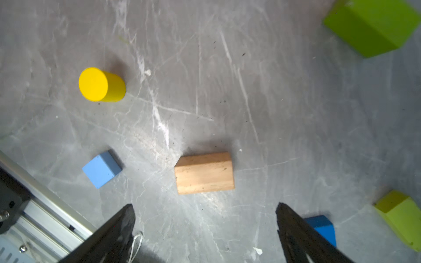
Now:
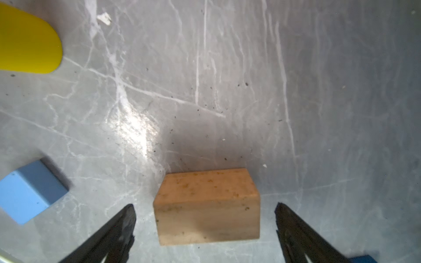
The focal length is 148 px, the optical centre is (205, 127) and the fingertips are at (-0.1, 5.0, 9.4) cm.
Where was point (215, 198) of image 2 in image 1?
[207, 163]
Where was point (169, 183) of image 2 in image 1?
[182, 160]
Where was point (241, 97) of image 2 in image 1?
[222, 108]
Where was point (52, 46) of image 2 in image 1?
[121, 87]
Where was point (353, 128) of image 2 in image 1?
[293, 124]
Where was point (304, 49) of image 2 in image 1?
[255, 81]
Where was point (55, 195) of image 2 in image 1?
[117, 171]
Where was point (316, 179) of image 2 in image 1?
[275, 158]
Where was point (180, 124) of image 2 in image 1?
[188, 126]
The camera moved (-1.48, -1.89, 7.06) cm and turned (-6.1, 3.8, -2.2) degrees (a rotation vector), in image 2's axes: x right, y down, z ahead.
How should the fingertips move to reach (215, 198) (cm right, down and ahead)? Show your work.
Match in image 1: (207, 163)
Lens distortion: small
Corrected for the turn = (207, 163) rotated by (6.1, -3.8, 2.2) degrees = (196, 147)
Parallax in y = 147 - 198 = -51 px
Pixels from centre = 147 - 127 = 20 px
Depth = (focal length × move down - pixels from centre × move ahead) / parallax = (148 × (-1.89) - 20 × 7.06) / (-51) = (-279.72 - 141.2) / (-51) = -420.92 / (-51) = 8.3 cm
Right of the camera ≈ 0.5 cm
Down from the camera ≈ 3.7 cm
Offset = (right, down, depth) - fingertips = (0.5, 3.7, 8.3) - (-0.1, 5.0, 9.4) = (0.6, -1.3, -1.1) cm
Between the fingers? maybe
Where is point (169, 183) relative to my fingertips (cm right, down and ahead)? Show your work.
Match in image 1: (182, 160)
Lens distortion: small
Corrected for the turn = (182, 160) rotated by (6.1, -3.8, 2.2) degrees = (171, 143)
Parallax in y = 143 - 183 = -40 px
Pixels from centre = 143 - 127 = 16 px
Depth = (focal length × move down - pixels from centre × move ahead) / parallax = (148 × (-1.89) - 16 × 7.06) / (-40) = (-279.72 - 112.96) / (-40) = -392.68 / (-40) = 9.8 cm
Right of the camera ≈ -2.4 cm
Down from the camera ≈ 3.5 cm
Offset = (right, down, depth) - fingertips = (-2.4, 3.5, 9.8) - (-0.1, 5.0, 9.4) = (-2.3, -1.5, 0.4) cm
Between the fingers? maybe
